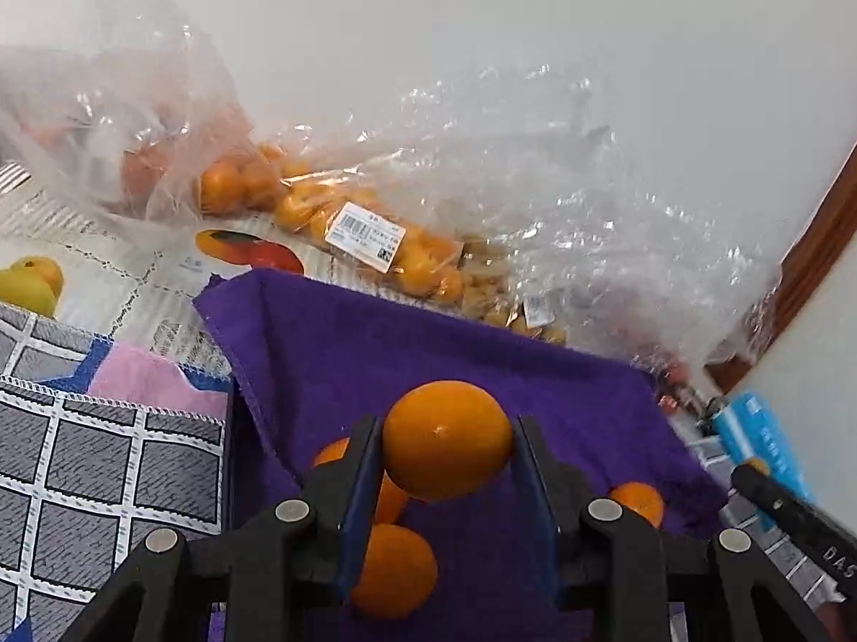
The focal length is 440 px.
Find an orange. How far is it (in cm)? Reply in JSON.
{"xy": [447, 439], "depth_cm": 10.3}
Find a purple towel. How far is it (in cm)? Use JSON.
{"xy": [316, 354], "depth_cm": 23.9}
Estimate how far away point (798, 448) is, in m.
0.509
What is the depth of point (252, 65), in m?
0.317
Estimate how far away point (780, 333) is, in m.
0.596
